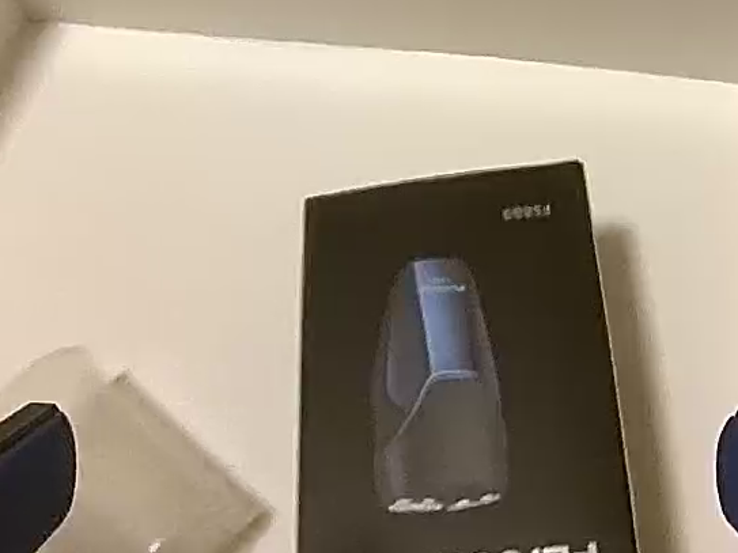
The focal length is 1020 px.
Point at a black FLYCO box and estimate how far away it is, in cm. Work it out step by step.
Position in the image: (464, 455)
Opposite edges: (301, 429), (617, 408)
Span in the image = √((617 - 301)² + (429 - 408)²) = 317 px
Actual span ≈ 7.7 cm
Distance from the camera = focal length × actual span / span in the image = 1020 × 7.7 / 317 = 24.8 cm
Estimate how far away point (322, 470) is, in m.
0.238
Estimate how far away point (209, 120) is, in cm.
37.1
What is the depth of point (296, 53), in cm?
38.0
